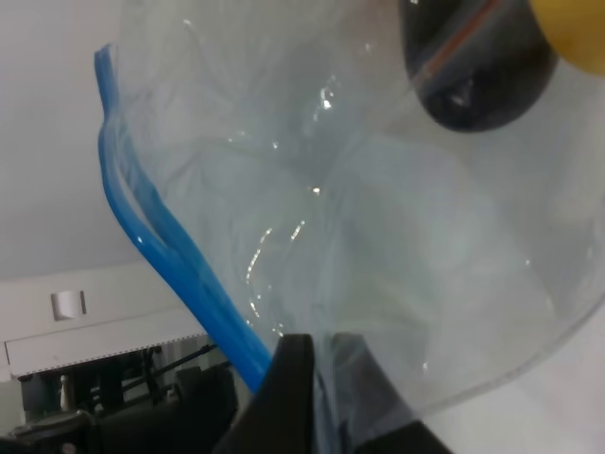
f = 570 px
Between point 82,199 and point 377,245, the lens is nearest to point 377,245.
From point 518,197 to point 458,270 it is 4.8 centimetres.
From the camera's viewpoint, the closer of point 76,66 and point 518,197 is point 518,197.
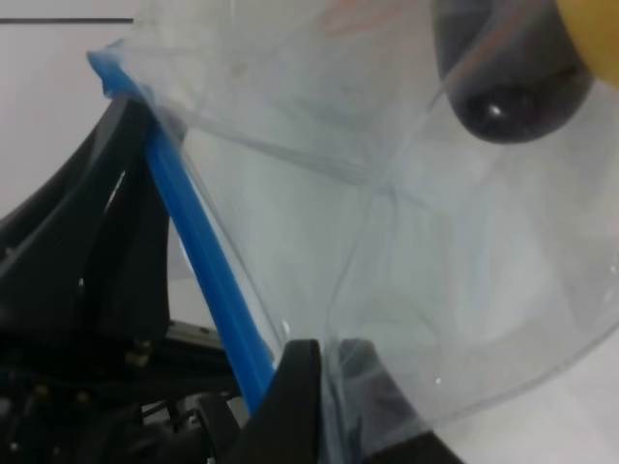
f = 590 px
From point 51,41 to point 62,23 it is 2.5 centimetres.
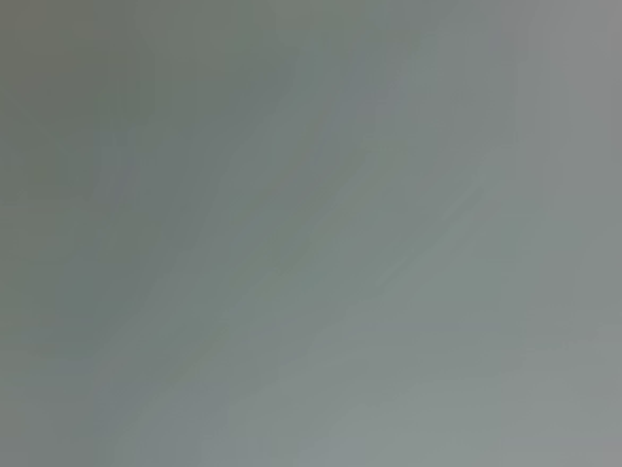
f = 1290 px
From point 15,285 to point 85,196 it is 2.3 centimetres.
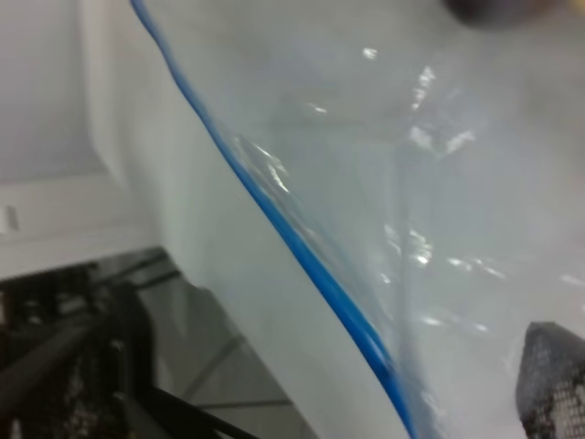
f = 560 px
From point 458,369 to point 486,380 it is 1.5 centimetres.
